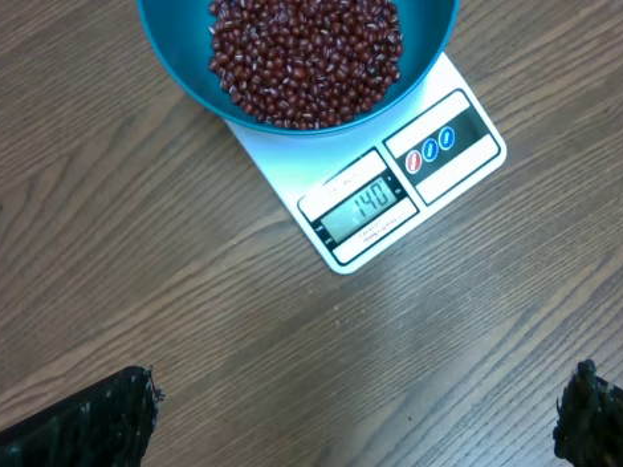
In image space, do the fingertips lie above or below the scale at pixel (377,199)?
below

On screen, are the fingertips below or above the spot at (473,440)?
above

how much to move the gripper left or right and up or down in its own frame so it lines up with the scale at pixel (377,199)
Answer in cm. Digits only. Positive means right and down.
(0.9, 3.6)

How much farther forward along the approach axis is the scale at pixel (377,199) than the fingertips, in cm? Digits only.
21.4

